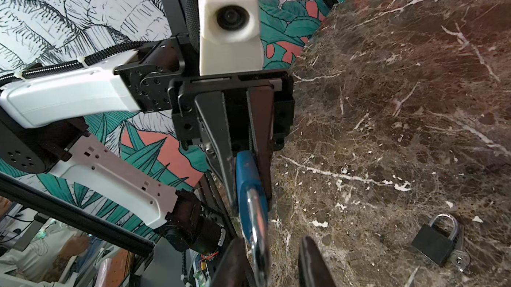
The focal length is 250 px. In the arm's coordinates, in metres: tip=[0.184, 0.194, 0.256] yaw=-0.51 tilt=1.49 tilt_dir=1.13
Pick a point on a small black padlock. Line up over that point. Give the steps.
Small black padlock: at (431, 242)
Spot straight below the gripper: below the image
Offset right in the image ≈ 0.025 m
Offset up in the image ≈ 0.095 m
Image right, in the arm's axes = (cos(yaw), sin(yaw)) = (cos(-0.51), sin(-0.51)) = (0.873, -0.488)
Image up, in the arm's axes = (-sin(yaw), cos(yaw)) = (0.488, 0.873)
Move = offset right × image right + offset up × image up = 0.025 × (0.873, -0.488) + 0.095 × (0.488, 0.873) = (0.068, 0.071) m
Goal = tip + move = (0.184, 0.194) + (0.068, 0.071) = (0.252, 0.265) m
Length of the move = √(0.068² + 0.071²) = 0.098 m
Lined up already (within 0.02 m)? 0.098 ≥ 0.02, so no
